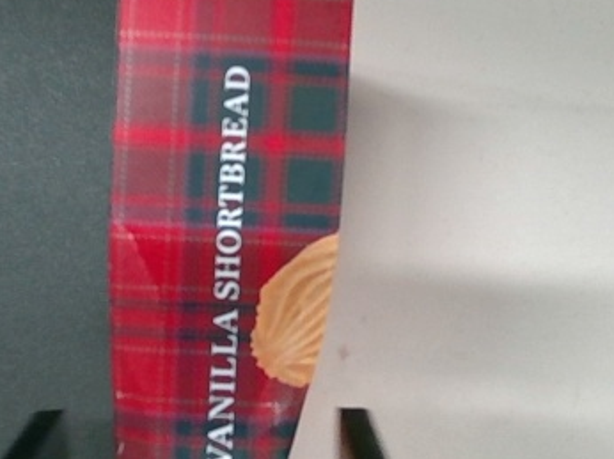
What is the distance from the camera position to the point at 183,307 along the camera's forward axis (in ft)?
0.414

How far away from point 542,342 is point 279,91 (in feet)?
0.495

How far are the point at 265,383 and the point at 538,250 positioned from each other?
5.31 inches

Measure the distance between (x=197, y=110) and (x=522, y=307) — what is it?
5.91 inches

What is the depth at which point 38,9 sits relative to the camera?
20.6 cm

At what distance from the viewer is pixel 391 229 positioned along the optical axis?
0.741 feet

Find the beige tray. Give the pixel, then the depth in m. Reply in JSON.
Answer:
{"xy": [561, 218], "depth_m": 0.234}

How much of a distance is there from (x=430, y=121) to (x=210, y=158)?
0.119 meters

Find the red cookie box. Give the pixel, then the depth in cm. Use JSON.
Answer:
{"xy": [215, 236], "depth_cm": 12.6}

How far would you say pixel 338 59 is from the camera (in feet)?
0.413

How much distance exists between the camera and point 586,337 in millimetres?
237

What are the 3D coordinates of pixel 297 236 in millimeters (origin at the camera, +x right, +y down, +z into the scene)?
(-2, 1, 128)

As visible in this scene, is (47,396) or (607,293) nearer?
(47,396)

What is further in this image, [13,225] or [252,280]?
[13,225]

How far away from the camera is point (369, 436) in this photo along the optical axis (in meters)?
0.140

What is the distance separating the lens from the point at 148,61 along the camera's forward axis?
12.1 centimetres

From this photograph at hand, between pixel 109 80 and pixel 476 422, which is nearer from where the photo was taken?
pixel 109 80

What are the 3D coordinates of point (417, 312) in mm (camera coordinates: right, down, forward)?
(35, 27, 228)

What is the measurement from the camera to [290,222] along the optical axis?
12.7 cm
